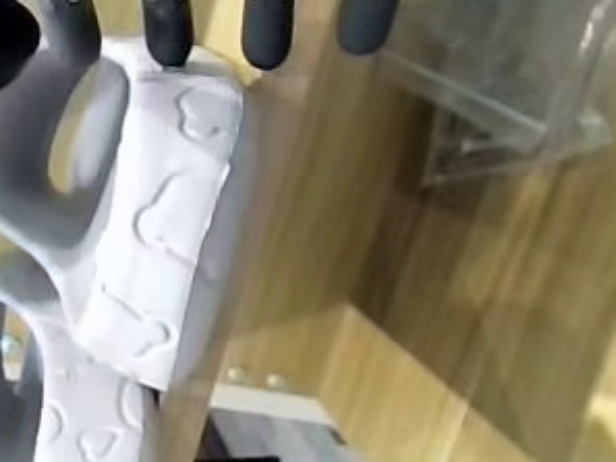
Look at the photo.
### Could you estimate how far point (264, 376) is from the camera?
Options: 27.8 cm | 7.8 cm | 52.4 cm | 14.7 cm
52.4 cm

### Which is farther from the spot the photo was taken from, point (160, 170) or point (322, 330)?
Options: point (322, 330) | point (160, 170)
point (322, 330)

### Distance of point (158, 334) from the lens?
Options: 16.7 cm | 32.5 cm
16.7 cm

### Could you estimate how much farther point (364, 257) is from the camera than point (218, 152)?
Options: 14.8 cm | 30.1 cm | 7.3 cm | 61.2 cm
30.1 cm

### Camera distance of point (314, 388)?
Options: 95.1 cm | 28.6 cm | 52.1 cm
52.1 cm

